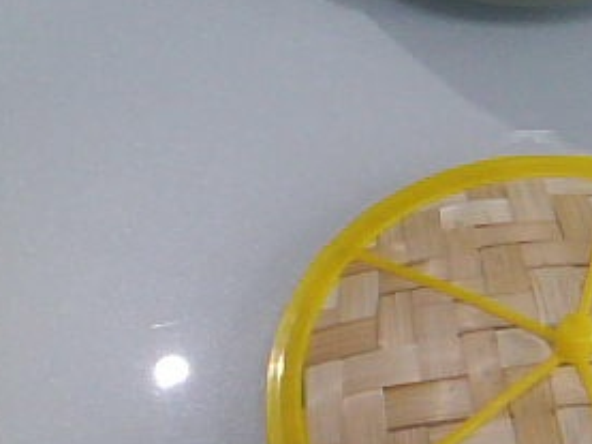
Of the surface at [259, 7] and the surface at [261, 291], the more distant from the viewpoint is the surface at [259, 7].
Of the surface at [242, 135] and the surface at [578, 267], the more distant from the viewpoint is the surface at [242, 135].
Seen from the camera, the surface at [182, 250] lies at a depth of 45.7 centimetres.
The distance from the surface at [259, 7] to the surface at [223, 114] is 7.8 centimetres.
The Euclidean distance from the surface at [182, 250] to the surface at [242, 135] measures 7.1 centimetres.
Along the camera's viewing axis, the surface at [43, 144] is 50.3 centimetres out.
The surface at [223, 114] sits 50.7 centimetres from the camera.
